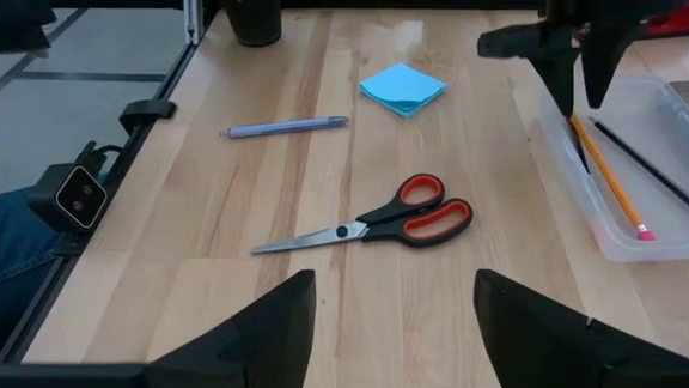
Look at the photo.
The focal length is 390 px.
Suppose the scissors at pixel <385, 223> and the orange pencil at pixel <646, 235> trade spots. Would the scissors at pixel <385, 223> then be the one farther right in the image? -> Yes.
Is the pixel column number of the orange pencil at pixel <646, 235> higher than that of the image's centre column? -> Yes.
